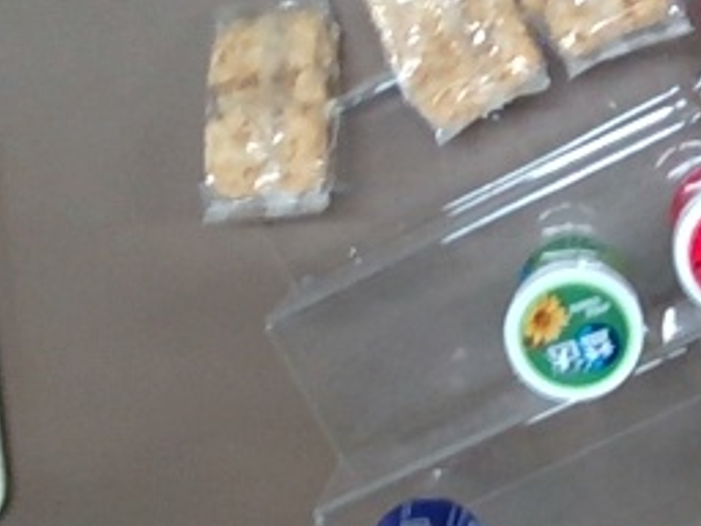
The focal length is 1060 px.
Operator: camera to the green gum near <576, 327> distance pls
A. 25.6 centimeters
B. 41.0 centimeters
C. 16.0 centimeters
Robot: B
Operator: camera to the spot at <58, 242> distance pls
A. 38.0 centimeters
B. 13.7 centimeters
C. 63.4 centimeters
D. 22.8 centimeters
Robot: C
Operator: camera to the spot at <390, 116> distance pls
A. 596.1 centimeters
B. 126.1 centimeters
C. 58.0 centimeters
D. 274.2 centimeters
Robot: C
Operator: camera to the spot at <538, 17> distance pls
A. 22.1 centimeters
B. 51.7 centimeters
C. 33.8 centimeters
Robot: B
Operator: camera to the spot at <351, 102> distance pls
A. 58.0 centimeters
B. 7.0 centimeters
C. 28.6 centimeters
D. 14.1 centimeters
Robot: A
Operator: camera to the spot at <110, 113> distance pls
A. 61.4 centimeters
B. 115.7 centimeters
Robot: A
